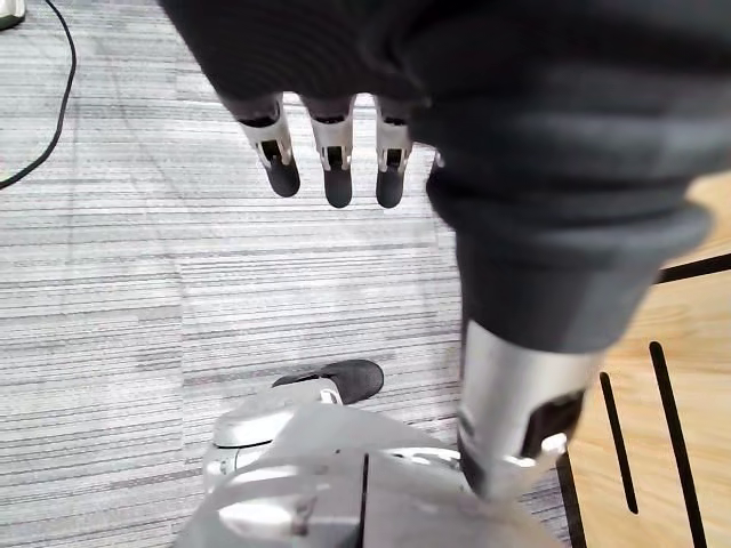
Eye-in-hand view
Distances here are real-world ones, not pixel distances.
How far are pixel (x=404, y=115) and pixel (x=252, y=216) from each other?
The vector from pixel (x=404, y=115) to pixel (x=252, y=216) has a length of 21in.
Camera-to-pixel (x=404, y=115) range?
The distance from the camera to pixel (x=404, y=115) is 5in.
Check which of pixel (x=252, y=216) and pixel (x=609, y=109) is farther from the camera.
Of pixel (x=252, y=216) and pixel (x=609, y=109), the one with the larger depth is pixel (x=252, y=216).
